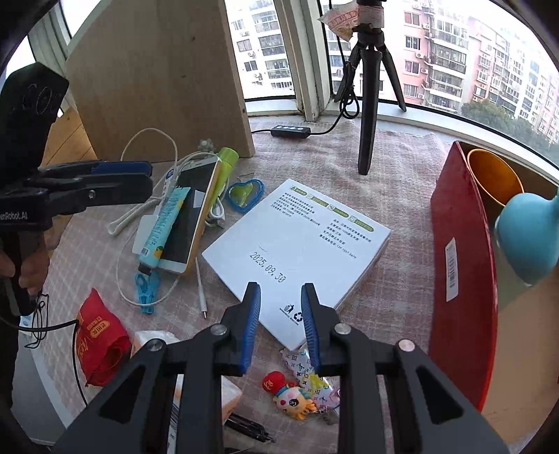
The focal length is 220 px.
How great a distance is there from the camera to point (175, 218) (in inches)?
8.60

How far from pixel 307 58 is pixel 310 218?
0.259 m

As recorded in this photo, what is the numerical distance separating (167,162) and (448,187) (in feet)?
1.478

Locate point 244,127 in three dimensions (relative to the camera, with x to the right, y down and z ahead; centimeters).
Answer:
(-5.0, -14.7, 27.4)

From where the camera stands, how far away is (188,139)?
31.3 cm

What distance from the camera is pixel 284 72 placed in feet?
1.032

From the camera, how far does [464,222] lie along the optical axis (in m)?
0.119

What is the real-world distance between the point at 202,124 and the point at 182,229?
179 mm

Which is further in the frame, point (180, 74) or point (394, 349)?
point (180, 74)

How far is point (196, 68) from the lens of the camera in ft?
0.708

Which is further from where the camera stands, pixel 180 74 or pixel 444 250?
pixel 180 74

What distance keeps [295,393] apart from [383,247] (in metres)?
0.134

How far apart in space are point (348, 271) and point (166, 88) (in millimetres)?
355

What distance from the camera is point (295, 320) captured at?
14.0 centimetres

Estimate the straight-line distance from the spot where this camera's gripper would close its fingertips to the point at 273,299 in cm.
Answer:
2.7

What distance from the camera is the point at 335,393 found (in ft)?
0.413

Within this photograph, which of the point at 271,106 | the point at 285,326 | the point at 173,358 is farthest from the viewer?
the point at 271,106

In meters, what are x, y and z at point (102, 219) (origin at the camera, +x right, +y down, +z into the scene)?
(-0.372, -0.028, 0.336)

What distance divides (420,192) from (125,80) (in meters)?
0.487

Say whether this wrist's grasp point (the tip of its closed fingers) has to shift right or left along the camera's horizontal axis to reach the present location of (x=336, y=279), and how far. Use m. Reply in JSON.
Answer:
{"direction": "right", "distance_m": 0.041}

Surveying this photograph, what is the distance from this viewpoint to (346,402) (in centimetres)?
4.6

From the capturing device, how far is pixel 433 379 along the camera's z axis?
0.149 ft

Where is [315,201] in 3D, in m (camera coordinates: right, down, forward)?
(0.033, -0.028, 0.195)

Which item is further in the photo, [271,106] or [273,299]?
[271,106]

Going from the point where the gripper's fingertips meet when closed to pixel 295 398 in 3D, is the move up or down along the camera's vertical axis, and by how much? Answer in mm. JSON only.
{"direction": "down", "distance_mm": 86}

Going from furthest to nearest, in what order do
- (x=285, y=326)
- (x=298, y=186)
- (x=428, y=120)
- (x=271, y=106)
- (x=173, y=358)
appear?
(x=271, y=106) → (x=428, y=120) → (x=298, y=186) → (x=285, y=326) → (x=173, y=358)

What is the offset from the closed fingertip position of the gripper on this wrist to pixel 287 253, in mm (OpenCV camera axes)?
(5, -19, 43)
